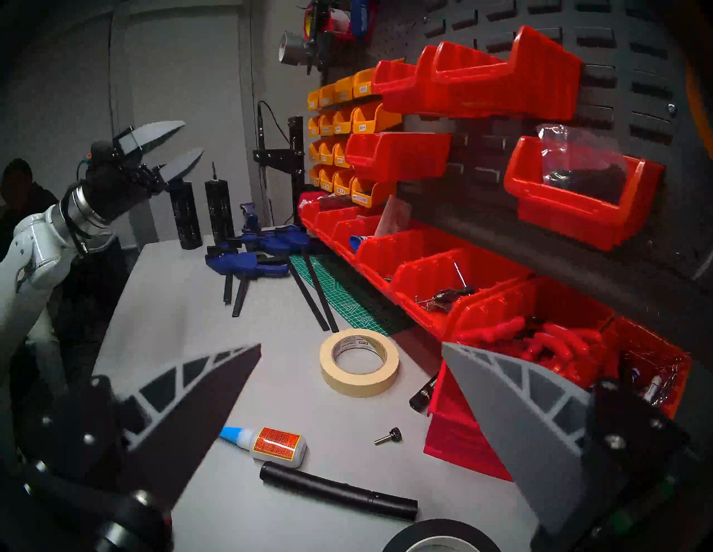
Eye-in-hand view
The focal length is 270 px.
the spot at 451,110 observed depth = 13.4 inches
est. distance the spot at 451,110 to the spot at 438,508 = 18.3 inches
spatial distance the spot at 263,327 to the spot at 557,176 = 18.4 inches
the spot at 438,508 camera range = 9.0 inches
est. distance the spot at 136,253 to the spot at 391,333 = 99.5 inches
the spot at 557,176-the spot at 391,333 closer to camera = The spot at 557,176
lens-to-spot at 263,327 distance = 18.9 inches
